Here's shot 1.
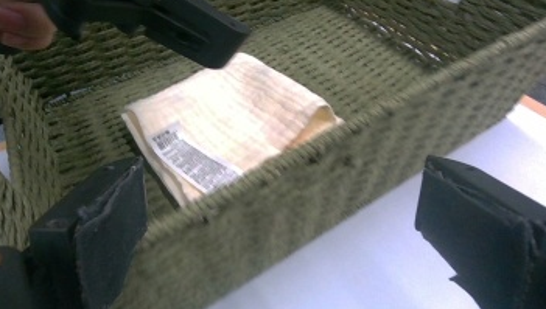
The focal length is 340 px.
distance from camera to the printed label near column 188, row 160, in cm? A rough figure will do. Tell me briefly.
25 cm from the camera.
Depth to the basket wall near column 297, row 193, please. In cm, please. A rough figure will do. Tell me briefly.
Around 17 cm.
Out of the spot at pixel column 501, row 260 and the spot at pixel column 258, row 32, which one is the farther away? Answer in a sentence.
The spot at pixel column 258, row 32 lies farther out.
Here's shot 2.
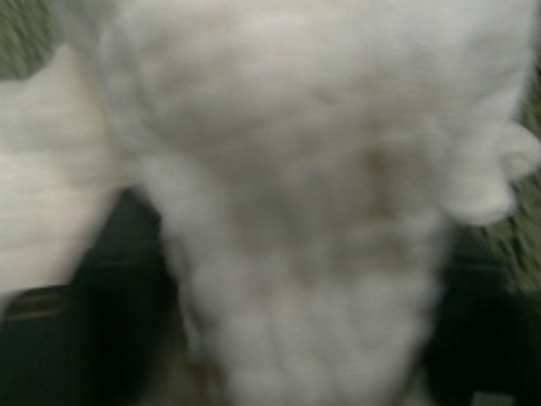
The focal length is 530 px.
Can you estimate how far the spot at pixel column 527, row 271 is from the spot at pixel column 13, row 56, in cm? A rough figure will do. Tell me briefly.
13 cm or so.
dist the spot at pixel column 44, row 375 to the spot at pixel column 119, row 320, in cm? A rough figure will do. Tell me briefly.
2 cm
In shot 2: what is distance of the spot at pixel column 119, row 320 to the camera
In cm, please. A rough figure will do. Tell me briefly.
8 cm, roughly.
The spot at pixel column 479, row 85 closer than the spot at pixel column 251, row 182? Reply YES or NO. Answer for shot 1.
NO.
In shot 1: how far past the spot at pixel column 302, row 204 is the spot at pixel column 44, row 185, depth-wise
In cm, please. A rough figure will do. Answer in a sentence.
The spot at pixel column 44, row 185 sits 5 cm further back.
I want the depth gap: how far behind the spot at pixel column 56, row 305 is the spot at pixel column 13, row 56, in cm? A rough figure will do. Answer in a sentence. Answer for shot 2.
The spot at pixel column 13, row 56 sits 5 cm further back.
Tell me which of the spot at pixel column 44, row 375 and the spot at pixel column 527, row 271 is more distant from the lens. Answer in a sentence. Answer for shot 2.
My answer is the spot at pixel column 527, row 271.
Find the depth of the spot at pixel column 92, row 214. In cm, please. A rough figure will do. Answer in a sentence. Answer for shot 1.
Its depth is about 7 cm.
